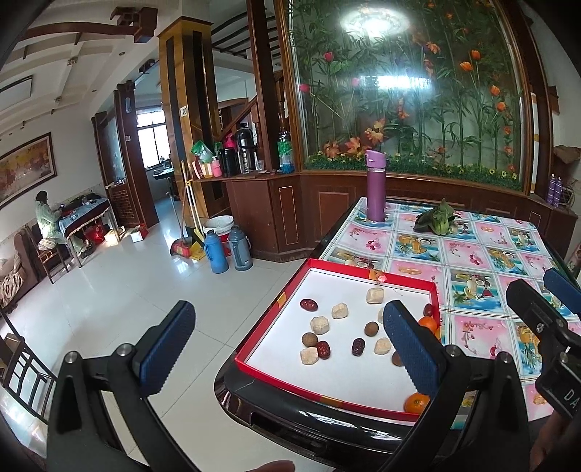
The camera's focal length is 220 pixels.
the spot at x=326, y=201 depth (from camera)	1599 mm
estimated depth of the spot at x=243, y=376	259 mm
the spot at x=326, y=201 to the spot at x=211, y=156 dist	1054 mm
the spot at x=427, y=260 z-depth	449 mm
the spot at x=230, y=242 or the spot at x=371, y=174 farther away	the spot at x=230, y=242
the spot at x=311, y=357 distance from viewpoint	266 mm
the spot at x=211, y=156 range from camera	1767 mm
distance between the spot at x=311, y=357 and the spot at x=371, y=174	541 mm
